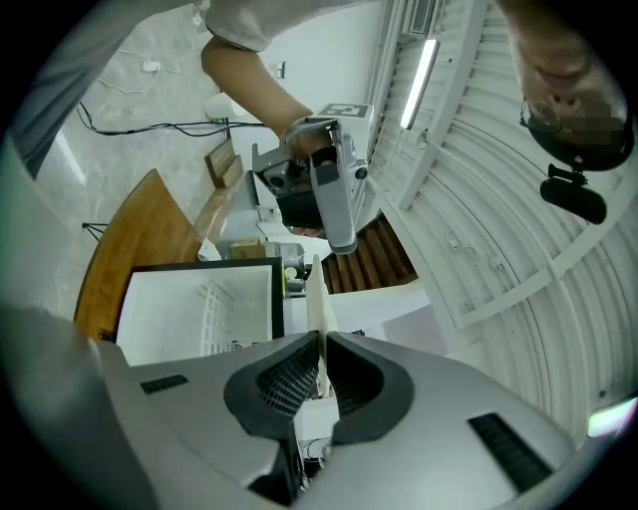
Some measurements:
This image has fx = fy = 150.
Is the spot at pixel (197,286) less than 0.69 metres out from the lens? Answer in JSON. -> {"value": true}
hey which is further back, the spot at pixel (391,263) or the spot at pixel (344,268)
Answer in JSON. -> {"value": "spot at pixel (344,268)"}
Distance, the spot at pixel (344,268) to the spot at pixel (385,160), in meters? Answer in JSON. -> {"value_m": 2.38}
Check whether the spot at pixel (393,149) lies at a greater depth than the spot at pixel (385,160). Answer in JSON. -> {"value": false}
